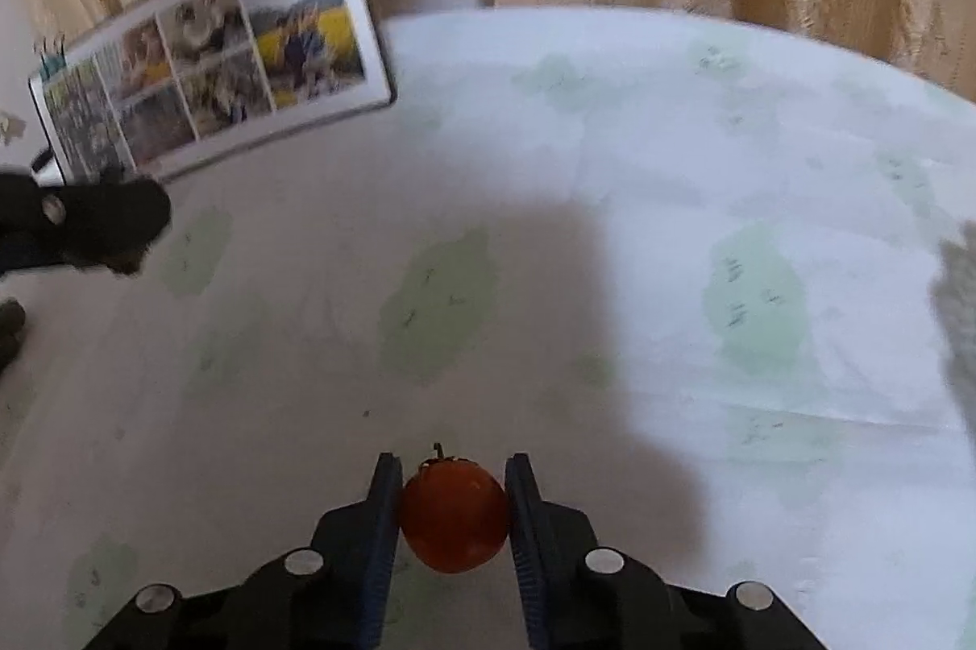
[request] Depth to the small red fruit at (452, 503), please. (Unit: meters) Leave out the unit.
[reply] 0.105
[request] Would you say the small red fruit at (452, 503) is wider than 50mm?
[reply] no
